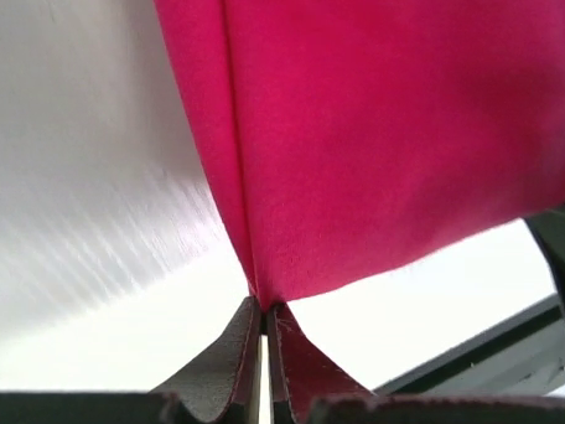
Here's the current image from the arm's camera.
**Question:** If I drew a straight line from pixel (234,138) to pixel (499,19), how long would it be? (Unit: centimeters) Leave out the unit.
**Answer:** 8.9

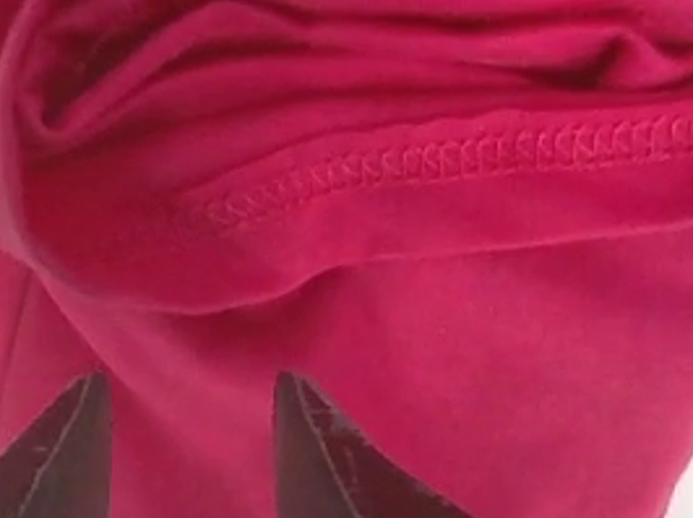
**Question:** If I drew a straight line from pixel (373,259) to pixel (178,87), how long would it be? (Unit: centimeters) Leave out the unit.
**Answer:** 4.4

